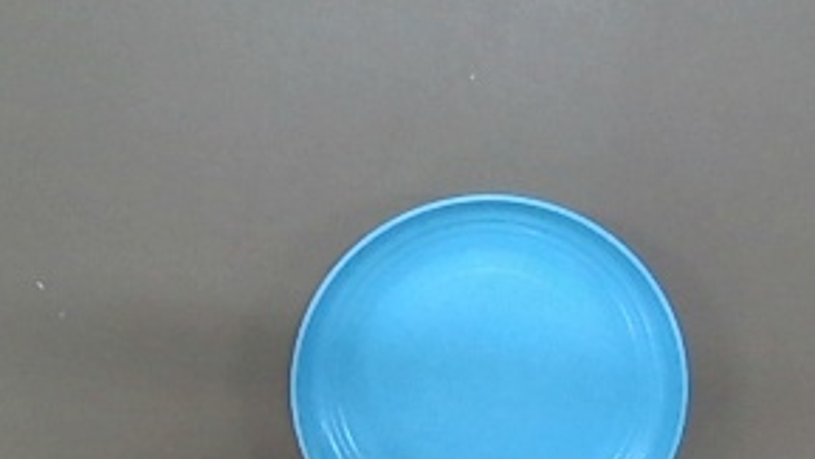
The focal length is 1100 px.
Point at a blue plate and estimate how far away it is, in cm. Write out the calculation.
Position in the image: (492, 373)
Edges: (291, 388), (686, 388)
Size in the image = 686 - 291 = 395 px
True size ≈ 19.7 cm
Distance = focal length · true size / size in the image = 1100 · 19.7 / 395 = 54.9 cm
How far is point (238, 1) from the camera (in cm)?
54.2
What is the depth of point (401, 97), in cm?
55.0
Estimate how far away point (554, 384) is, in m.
0.564
